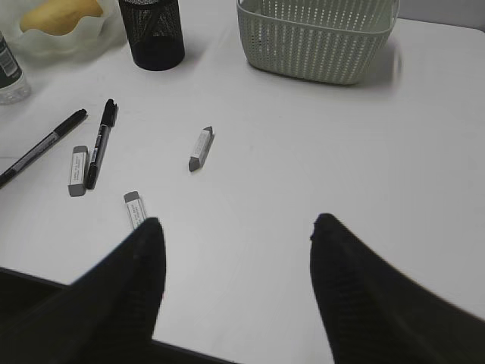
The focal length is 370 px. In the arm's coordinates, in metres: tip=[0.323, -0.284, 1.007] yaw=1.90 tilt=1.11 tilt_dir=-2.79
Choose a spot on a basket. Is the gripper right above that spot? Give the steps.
Basket: pixel (322, 41)
Spot straight below the gripper: below the image
Offset right in the image ≈ 0.099 m
Offset up in the image ≈ 0.346 m
Image right, in the arm's axes = (cos(yaw), sin(yaw)) = (cos(1.90), sin(1.90)) = (-0.323, 0.946)
Image up, in the arm's axes = (-sin(yaw), cos(yaw)) = (-0.946, -0.323)
Move = offset right · image right + offset up · image up = 0.099 · (-0.323, 0.946) + 0.346 · (-0.946, -0.323) = (-0.359, -0.018) m
Target = tip + move = (0.323, -0.284) + (-0.359, -0.018) = (-0.036, -0.302) m
Distance to move = √((-0.359)² + (-0.018)²) = 0.359 m
Lined up (within 0.02 m)? 0.359 ≥ 0.02, so no
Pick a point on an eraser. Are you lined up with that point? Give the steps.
Eraser: pixel (76, 186)
Spot straight below the gripper: below the image
Offset right in the image ≈ -0.174 m
Offset up in the image ≈ 0.176 m
Image right, in the arm's axes = (cos(yaw), sin(yaw)) = (cos(1.90), sin(1.90)) = (-0.323, 0.946)
Image up, in the arm's axes = (-sin(yaw), cos(yaw)) = (-0.946, -0.323)
Move = offset right · image right + offset up · image up = -0.174 · (-0.323, 0.946) + 0.176 · (-0.946, -0.323) = (-0.110, -0.221) m
Target = tip + move = (0.323, -0.284) + (-0.110, -0.221) = (0.213, -0.505) m
Distance to move = √((-0.110)² + (-0.221)²) = 0.247 m
Lined up (within 0.02 m)? 0.247 ≥ 0.02, so no
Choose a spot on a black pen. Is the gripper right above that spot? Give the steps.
Black pen: pixel (108, 119)
Spot straight below the gripper: below the image
Offset right in the image ≈ -0.162 m
Offset up in the image ≈ 0.275 m
Image right, in the arm's axes = (cos(yaw), sin(yaw)) = (cos(1.90), sin(1.90)) = (-0.323, 0.946)
Image up, in the arm's axes = (-sin(yaw), cos(yaw)) = (-0.946, -0.323)
Move = offset right · image right + offset up · image up = -0.162 · (-0.323, 0.946) + 0.275 · (-0.946, -0.323) = (-0.208, -0.242) m
Target = tip + move = (0.323, -0.284) + (-0.208, -0.242) = (0.115, -0.526) m
Distance to move = √((-0.208)² + (-0.242)²) = 0.319 m
Lined up (within 0.02 m)? 0.319 ≥ 0.02, so no
